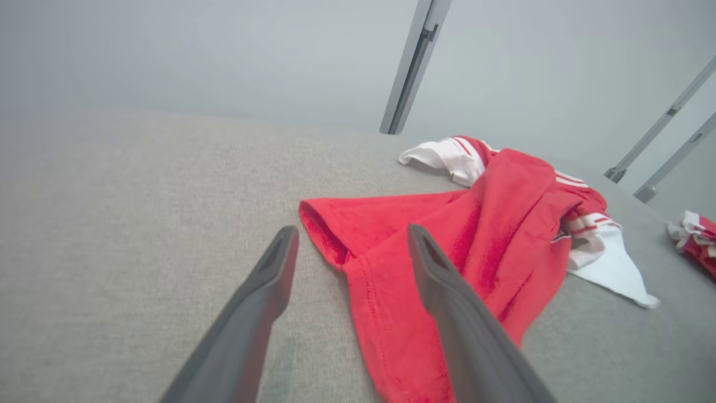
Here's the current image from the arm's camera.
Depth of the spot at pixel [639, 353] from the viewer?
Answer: 21.4 centimeters.
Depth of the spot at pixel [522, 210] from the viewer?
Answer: 24.4 centimeters.
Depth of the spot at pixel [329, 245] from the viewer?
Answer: 20.9 centimeters.
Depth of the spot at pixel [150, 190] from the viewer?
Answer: 21.8 centimeters.
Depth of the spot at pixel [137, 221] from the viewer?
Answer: 19.3 centimeters.
